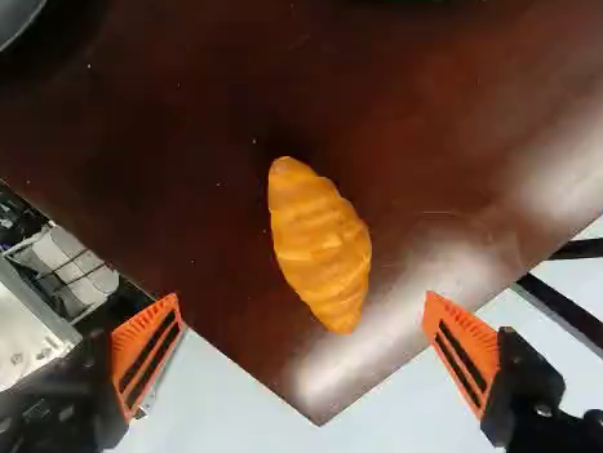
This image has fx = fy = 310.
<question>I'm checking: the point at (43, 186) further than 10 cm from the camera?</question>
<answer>Yes.</answer>
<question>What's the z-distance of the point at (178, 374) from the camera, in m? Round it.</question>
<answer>1.18 m.</answer>
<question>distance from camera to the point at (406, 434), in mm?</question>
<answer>1293 mm.</answer>
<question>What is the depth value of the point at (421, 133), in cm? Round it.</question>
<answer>23 cm.</answer>
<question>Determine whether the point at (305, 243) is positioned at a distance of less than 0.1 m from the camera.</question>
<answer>No.</answer>
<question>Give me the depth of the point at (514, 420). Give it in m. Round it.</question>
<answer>0.10 m.</answer>
